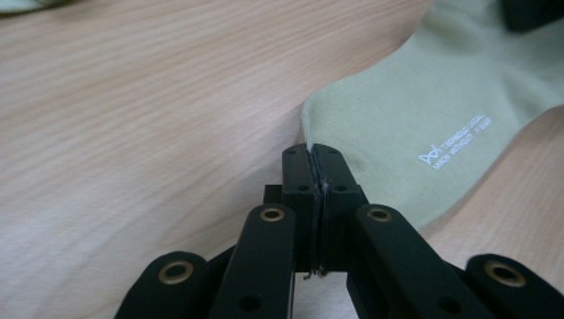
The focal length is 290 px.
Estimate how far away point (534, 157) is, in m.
0.156
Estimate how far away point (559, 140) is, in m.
0.166
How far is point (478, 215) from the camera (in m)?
0.130
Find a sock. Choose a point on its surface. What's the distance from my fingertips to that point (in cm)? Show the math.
Where the fingertips would meet: pixel (306, 178), depth ≈ 11.4 cm
Sock: pixel (413, 113), depth ≈ 14.3 cm
Ahead = object depth − fingertip depth = 14.3 − 11.4 = 2.9 cm
Right of the fingertips ≈ 5.5 cm
Down from the fingertips ≈ -3.0 cm
Total distance = √(ahead² + right² + down²) = √(2.9² + 5.5² + (-3.0)²) = 6.9 cm
